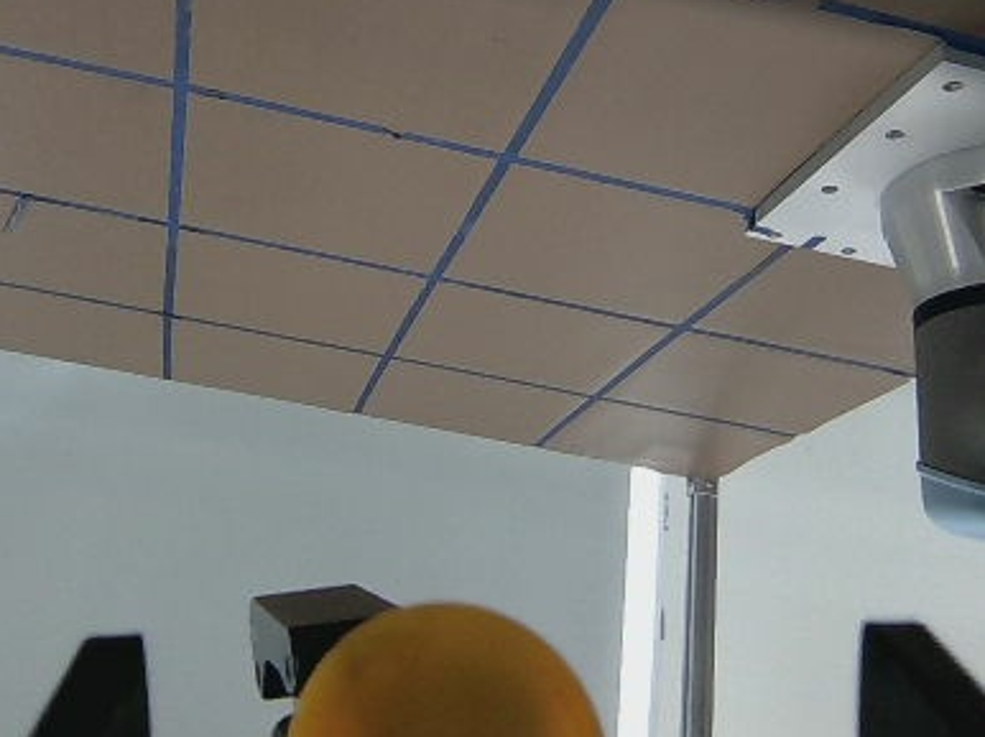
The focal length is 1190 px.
tool tip to the cap located at [450, 733] along axis (centimetres): 1
